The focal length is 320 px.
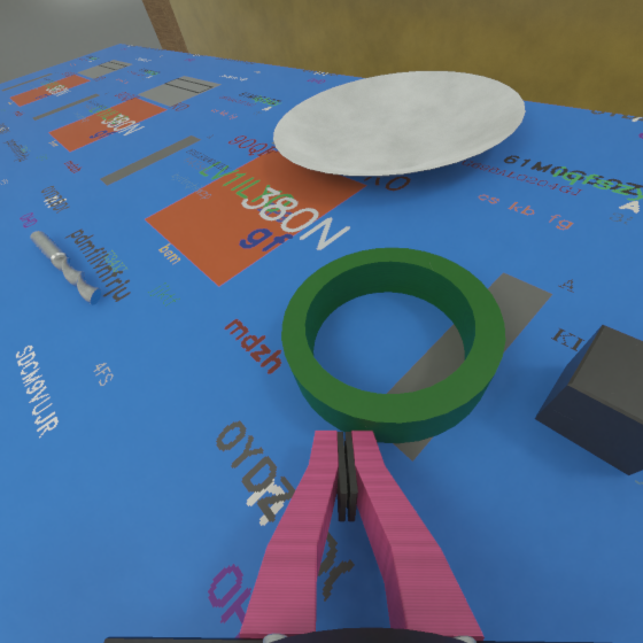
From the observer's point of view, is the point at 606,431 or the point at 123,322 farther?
the point at 123,322

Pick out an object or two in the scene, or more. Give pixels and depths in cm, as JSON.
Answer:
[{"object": "plate", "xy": [399, 123], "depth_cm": 31.7}, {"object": "block", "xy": [602, 400], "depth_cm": 10.3}]

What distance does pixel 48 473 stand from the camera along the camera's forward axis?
15.1cm

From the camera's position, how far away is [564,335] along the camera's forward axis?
15.4 cm

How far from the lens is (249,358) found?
17.4 cm

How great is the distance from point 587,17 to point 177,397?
60.7 cm

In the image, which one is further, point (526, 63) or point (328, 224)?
point (526, 63)

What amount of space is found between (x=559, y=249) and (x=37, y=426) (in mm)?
306

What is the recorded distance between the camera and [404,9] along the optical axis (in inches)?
20.62

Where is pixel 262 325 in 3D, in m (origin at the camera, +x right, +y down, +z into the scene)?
(-0.035, 0.002, 0.187)

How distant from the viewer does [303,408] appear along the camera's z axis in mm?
152

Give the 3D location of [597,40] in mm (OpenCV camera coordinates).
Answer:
(337, -343, 391)

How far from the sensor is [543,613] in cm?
9.8

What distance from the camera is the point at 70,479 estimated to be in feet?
0.485

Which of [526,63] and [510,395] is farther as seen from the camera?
[526,63]

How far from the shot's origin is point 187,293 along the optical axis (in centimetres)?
21.5

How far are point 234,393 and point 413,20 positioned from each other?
2.197 ft

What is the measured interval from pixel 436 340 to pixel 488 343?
0.111 feet
